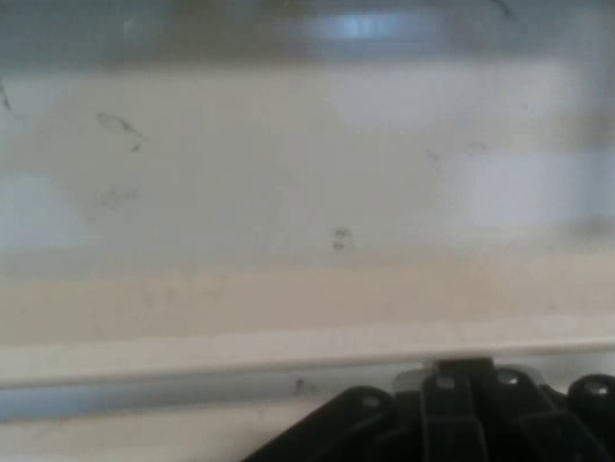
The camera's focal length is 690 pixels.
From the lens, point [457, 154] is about 35.9 centimeters away.
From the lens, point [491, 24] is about 37.8 centimeters away.
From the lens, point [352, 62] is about 36.9 centimeters away.
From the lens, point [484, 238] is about 34.8 centimeters away.
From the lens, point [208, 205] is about 34.8 centimeters away.
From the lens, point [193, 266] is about 33.5 centimeters away.
